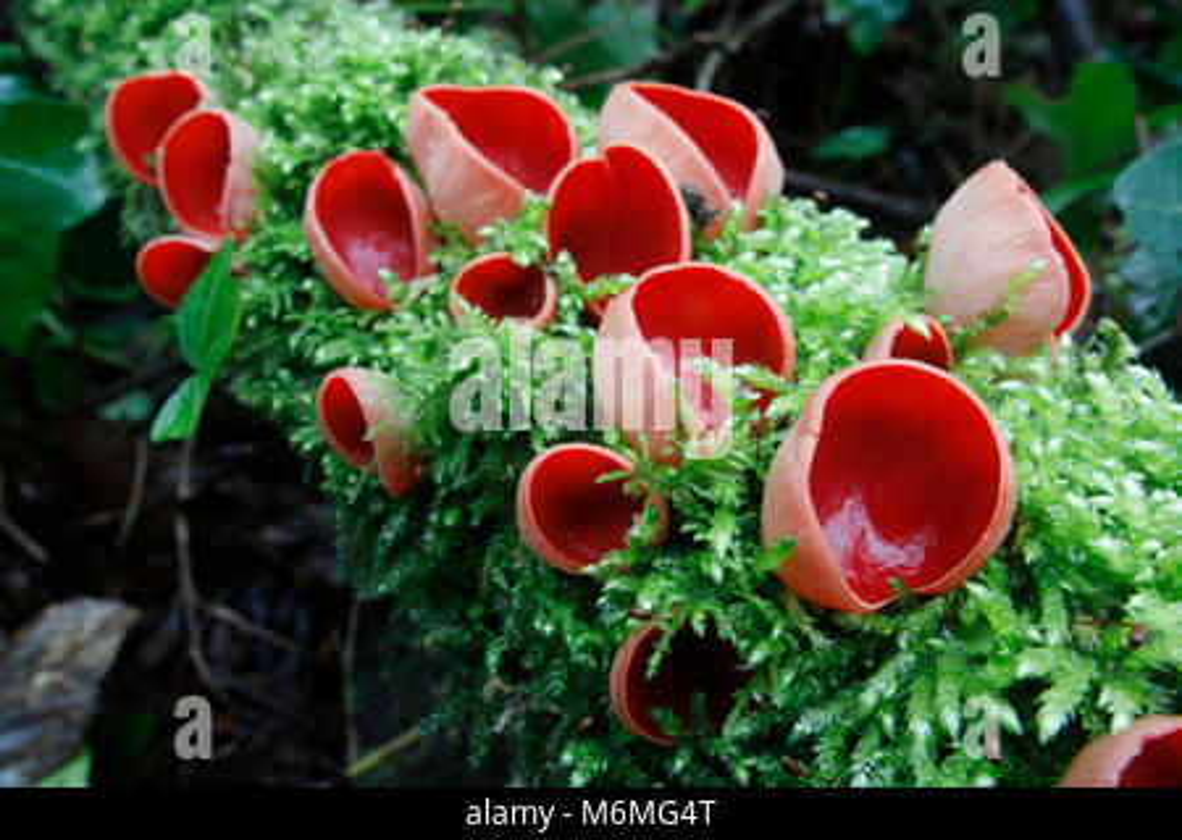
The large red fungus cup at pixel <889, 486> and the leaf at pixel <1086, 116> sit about 18 cm from each other.
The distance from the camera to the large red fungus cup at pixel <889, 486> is 22 cm.
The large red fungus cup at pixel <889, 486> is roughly 4 cm across.
